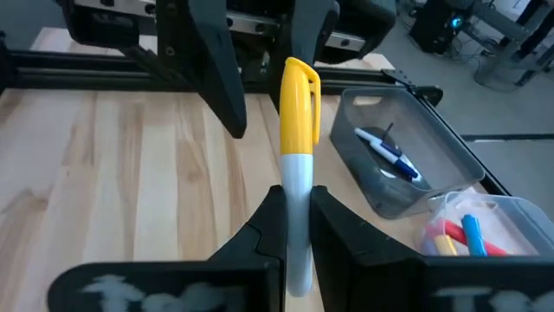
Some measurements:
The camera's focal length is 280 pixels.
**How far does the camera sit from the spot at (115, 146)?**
about 14.7 inches

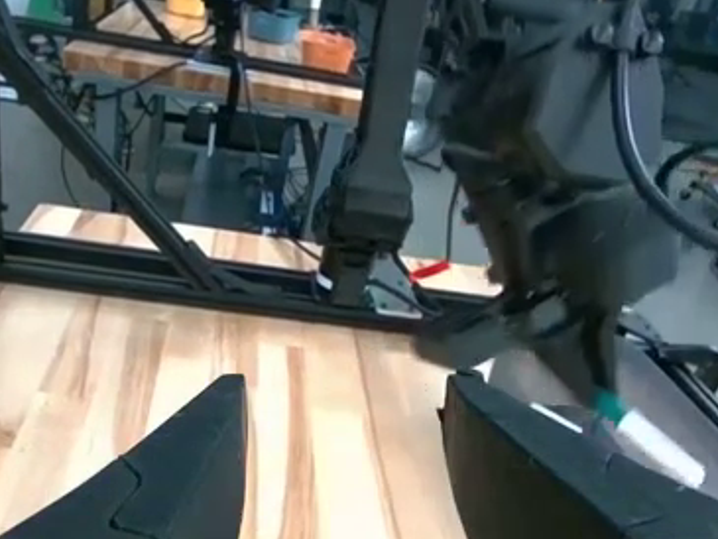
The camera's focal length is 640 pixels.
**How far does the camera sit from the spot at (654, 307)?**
about 123.7 inches

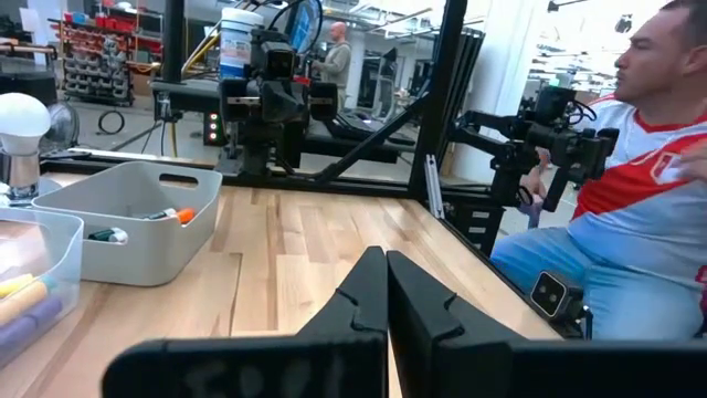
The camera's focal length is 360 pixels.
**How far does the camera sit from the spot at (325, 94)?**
about 22.6 inches

